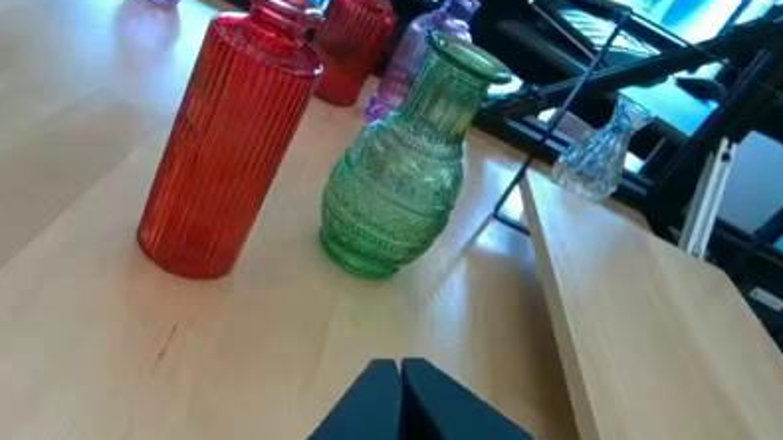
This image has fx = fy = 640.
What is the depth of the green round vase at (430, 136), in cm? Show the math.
Physical span ~ 13.8 cm
Edges: (341, 264), (489, 54)
Span in pixels = sqrt((489 - 341)**2 + (264 - 54)**2) = 257 px
Distance from the camera = focal length * physical span / span in pixels = 640 * 13.8 / 257 = 34.4 cm
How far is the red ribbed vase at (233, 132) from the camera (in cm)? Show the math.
Physical span ~ 4.9 cm
Edges: (180, 108), (284, 156)
Span in pixels = sqrt((284 - 180)**2 + (156 - 108)**2) = 115 px
Distance from the camera = focal length * physical span / span in pixels = 640 * 4.9 / 115 = 27.3 cm
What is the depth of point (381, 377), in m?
0.096
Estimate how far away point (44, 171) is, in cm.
32.5
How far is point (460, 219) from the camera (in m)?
0.499
